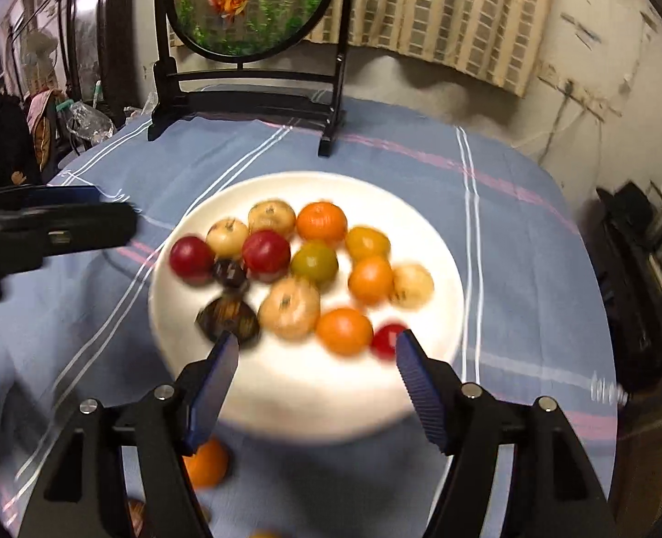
Comparing how far the spot at pixel (253, 267) and the spot at pixel (262, 417) are from the camera, the nearer is the spot at pixel (262, 417).
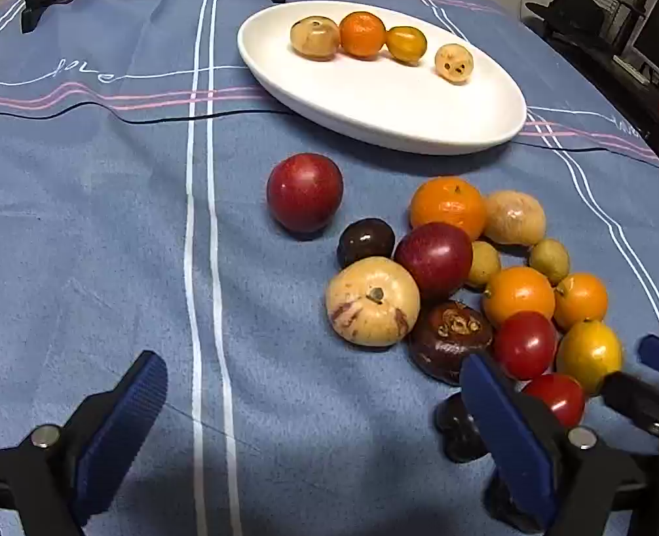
Comparing how far the spot at pixel (386, 426) and the spot at pixel (266, 31) are from the camera, the nearer is the spot at pixel (386, 426).
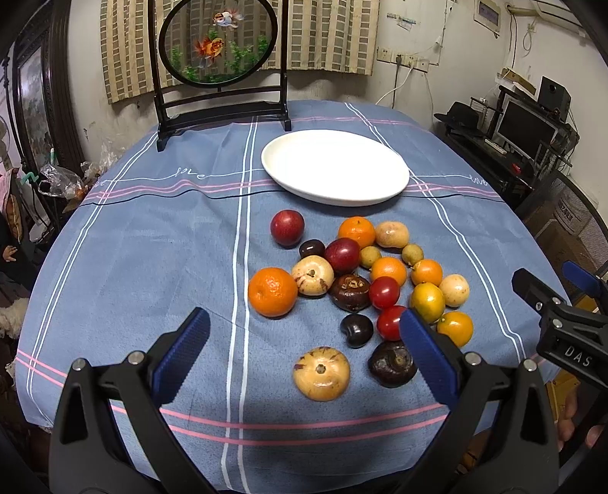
Comparing how far the spot at pixel (263, 408) and the spot at pixel (249, 272) are from the camera, the nearer is the spot at pixel (263, 408).
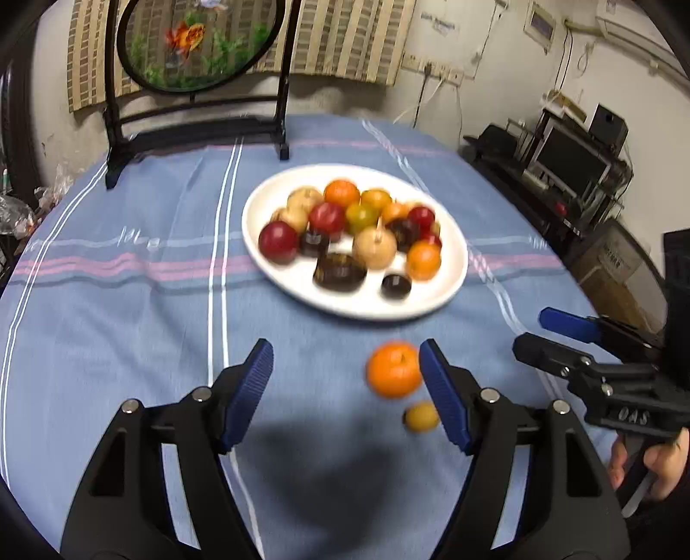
Comparing how far the spot at pixel (534, 311) and the spot at pixel (384, 145) are from the camera, the nearer is the spot at pixel (534, 311).
